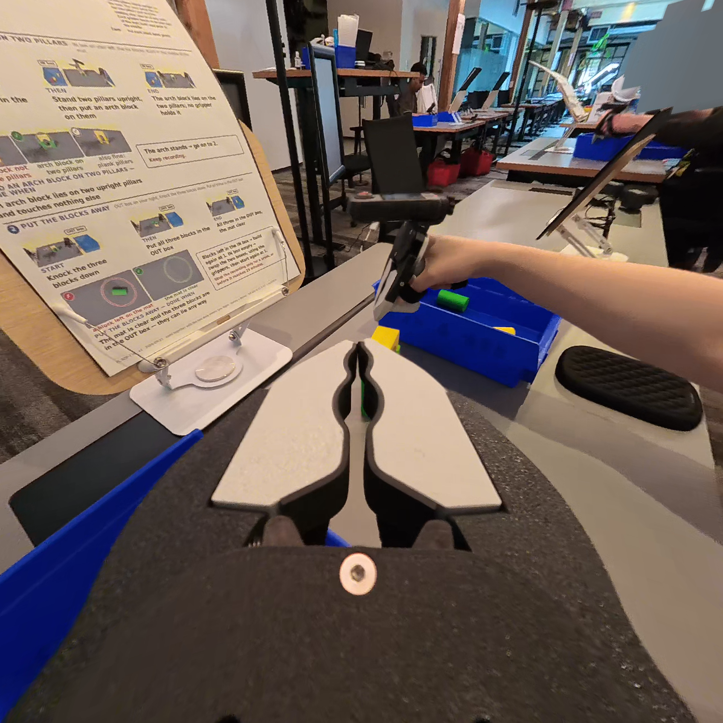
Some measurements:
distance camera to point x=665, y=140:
139.0 centimeters.
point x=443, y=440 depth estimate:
7.9 centimeters.
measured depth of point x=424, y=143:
398.7 centimeters.
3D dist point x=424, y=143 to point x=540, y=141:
219.9 centimeters.
